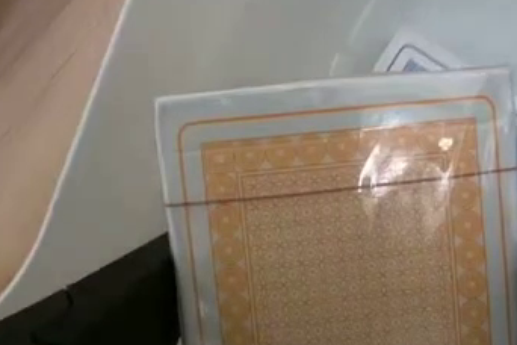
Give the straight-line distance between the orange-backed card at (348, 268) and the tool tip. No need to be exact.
2 cm
